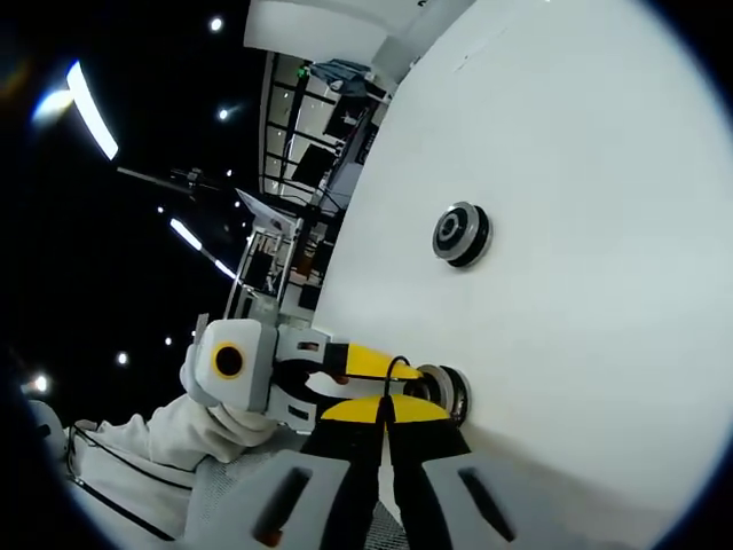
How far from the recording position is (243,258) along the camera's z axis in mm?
5231

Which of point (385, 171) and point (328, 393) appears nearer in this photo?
point (328, 393)

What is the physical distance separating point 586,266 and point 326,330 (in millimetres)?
407

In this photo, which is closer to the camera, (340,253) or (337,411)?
(337,411)

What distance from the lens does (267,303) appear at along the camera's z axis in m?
5.061

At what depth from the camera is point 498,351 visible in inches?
4.24

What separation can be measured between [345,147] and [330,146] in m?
1.894

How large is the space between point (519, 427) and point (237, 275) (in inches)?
241.88

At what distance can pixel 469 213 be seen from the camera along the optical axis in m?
0.138

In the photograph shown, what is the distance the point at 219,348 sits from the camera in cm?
14.5

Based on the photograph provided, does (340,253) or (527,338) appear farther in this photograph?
(340,253)

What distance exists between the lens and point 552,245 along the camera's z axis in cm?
9.5

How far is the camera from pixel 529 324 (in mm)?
96

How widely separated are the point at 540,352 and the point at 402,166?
340 mm

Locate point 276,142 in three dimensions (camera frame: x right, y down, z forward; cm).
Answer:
(-200.1, -271.2, 387.8)

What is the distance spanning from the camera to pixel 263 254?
3.446 m

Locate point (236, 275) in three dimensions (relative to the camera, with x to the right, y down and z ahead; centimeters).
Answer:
(-341.8, -13.8, 510.9)

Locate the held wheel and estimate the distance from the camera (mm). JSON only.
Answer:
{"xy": [446, 393], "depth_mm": 110}
